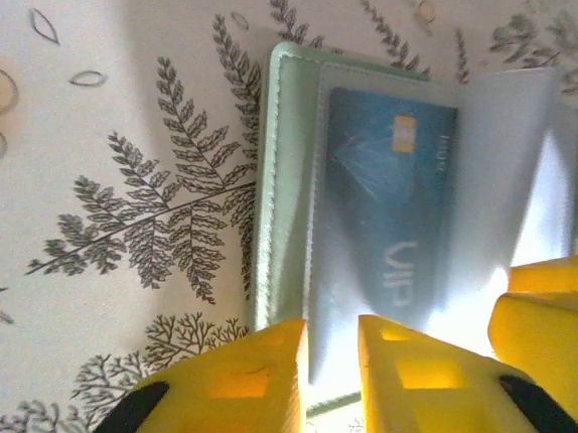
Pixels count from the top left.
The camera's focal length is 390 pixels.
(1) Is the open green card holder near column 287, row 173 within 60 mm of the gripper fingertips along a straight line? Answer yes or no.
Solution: yes
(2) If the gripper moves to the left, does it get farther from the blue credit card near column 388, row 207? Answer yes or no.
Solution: yes
